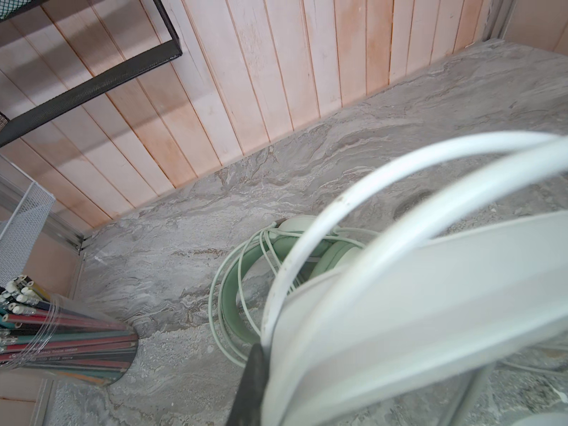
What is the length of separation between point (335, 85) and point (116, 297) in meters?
0.660

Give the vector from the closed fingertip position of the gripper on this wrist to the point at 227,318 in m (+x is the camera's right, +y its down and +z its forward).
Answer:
(-0.069, 0.079, 0.219)

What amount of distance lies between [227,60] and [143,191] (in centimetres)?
36.2

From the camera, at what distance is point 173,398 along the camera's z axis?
1.020 feet

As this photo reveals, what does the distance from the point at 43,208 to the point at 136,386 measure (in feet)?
1.141

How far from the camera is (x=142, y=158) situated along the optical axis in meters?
0.553

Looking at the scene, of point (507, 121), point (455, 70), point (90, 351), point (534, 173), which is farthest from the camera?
point (455, 70)

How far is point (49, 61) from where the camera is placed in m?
0.398

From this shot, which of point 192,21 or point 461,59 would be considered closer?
point 192,21

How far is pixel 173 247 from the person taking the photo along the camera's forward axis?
477 millimetres

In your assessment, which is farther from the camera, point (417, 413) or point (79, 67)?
point (79, 67)

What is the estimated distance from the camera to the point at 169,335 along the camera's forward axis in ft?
1.199

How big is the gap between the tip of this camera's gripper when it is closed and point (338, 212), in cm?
6.0

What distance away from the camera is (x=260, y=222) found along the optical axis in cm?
46.0

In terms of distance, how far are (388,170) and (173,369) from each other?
393mm

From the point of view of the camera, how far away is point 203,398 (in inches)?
11.96

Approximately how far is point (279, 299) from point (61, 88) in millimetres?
589

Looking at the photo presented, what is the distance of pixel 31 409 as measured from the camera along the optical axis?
37.9 cm

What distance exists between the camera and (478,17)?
64.4 centimetres

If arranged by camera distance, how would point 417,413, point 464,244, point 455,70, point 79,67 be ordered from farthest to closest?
1. point 455,70
2. point 79,67
3. point 417,413
4. point 464,244

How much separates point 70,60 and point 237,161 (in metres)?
0.350

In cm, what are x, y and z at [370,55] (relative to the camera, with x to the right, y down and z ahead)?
(20.6, -35.7, 60.3)

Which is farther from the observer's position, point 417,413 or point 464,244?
point 417,413

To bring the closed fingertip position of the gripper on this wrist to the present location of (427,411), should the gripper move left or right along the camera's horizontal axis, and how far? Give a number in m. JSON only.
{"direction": "right", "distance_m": 0.157}

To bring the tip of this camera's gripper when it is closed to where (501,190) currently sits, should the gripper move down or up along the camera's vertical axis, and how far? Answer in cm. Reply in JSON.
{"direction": "up", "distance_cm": 5.8}

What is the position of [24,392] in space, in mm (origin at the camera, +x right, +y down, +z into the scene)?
(-455, 293, 379)

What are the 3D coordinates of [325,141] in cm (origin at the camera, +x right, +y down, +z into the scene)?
(9.1, -15.3, 55.7)
